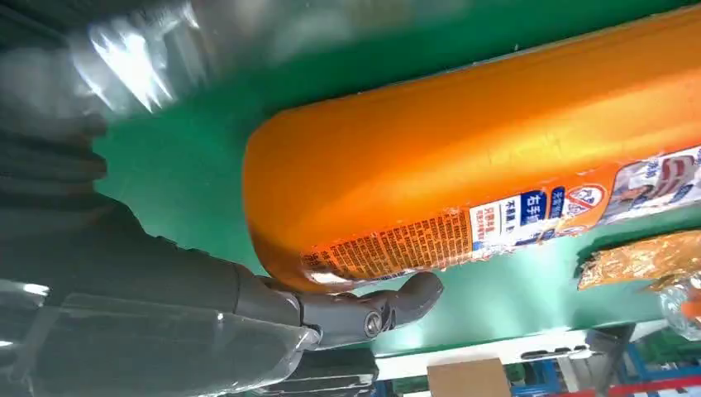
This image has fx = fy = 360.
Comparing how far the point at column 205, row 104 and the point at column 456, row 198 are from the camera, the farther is the point at column 205, row 104.
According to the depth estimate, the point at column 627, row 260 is 35 centimetres from the camera.
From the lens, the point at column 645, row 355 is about 202 centimetres away.
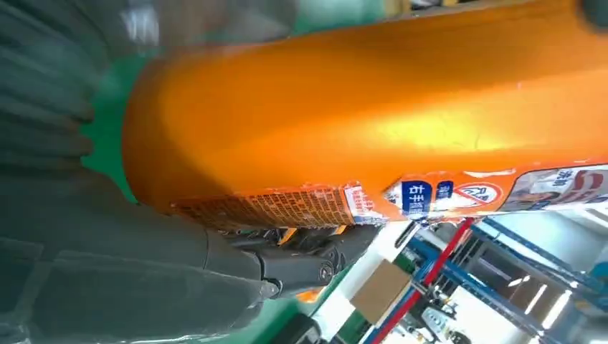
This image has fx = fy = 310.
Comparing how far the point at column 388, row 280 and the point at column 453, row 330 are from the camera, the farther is the point at column 453, row 330.
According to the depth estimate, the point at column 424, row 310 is 352 centimetres from the camera.
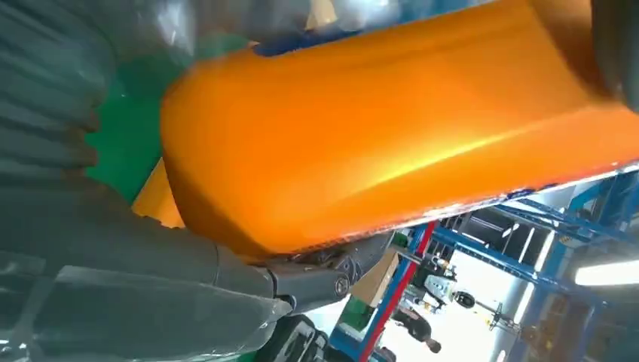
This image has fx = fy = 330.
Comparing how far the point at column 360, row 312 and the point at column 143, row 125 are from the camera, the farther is the point at column 360, row 312.
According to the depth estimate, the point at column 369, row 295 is 118 centimetres from the camera.
